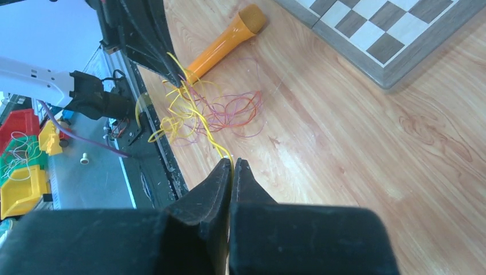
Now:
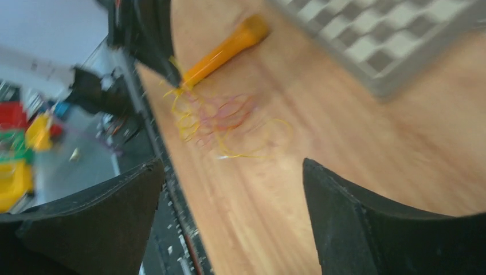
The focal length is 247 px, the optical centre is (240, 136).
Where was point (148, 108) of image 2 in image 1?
[151, 109]
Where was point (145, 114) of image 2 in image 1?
[148, 115]
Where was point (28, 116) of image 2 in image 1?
[39, 122]
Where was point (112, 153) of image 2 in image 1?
[118, 155]
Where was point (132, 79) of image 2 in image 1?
[132, 81]
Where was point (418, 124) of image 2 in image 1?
[428, 115]
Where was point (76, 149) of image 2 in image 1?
[85, 153]
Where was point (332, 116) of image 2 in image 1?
[335, 109]
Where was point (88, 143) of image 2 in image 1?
[96, 146]
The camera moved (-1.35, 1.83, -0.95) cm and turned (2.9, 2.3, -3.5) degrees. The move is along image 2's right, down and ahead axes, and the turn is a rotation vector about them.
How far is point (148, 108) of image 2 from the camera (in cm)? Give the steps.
Match in image 1: (151, 109)
Lens distortion: small
Corrected for the turn = (151, 109) rotated by (-2.9, -2.3, 3.5) degrees = (142, 116)
Parallax in y = 116 - 108 = 8 px, too small to triangulate
Estimated depth: about 60.2 cm
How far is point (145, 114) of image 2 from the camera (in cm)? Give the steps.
Match in image 1: (148, 115)
Lens distortion: small
Corrected for the turn = (148, 115) rotated by (-2.9, -2.3, 3.5) degrees = (138, 121)
Parallax in x = 138 - 145 = -7 px, too small to triangulate
Estimated depth: about 60.4 cm
